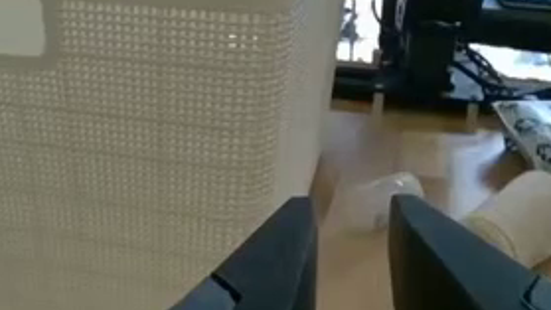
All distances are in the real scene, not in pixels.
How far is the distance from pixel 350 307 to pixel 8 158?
0.212 m

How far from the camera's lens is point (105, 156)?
0.886 feet

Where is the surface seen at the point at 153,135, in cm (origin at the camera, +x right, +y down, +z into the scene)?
(-5.0, -0.8, 26.0)

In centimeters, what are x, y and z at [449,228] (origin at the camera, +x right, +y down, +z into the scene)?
(2.4, 1.0, 9.1)

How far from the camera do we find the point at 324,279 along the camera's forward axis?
1.363 feet

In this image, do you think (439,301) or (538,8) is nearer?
(439,301)

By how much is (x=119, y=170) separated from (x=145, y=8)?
0.243 ft

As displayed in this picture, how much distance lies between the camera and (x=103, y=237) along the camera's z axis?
0.292m

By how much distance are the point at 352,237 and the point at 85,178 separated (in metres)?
0.238

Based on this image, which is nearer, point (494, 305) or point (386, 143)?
point (494, 305)

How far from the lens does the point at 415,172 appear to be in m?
0.574

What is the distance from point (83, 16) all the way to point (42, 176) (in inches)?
3.17

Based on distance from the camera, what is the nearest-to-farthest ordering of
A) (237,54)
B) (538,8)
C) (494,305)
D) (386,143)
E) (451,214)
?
(494,305), (237,54), (451,214), (386,143), (538,8)

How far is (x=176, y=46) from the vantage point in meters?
0.239

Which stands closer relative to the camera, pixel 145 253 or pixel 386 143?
pixel 145 253

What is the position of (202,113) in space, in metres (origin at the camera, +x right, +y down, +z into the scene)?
(-0.029, -0.017, 0.251)

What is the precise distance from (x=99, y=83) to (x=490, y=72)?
60.6cm

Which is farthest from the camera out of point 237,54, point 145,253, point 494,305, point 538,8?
point 538,8

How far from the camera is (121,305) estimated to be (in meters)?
0.311

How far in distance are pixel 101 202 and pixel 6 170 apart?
4.5 cm

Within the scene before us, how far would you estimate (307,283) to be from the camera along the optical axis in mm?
82

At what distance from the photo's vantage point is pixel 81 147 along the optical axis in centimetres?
27.0

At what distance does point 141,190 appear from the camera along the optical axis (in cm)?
27.5
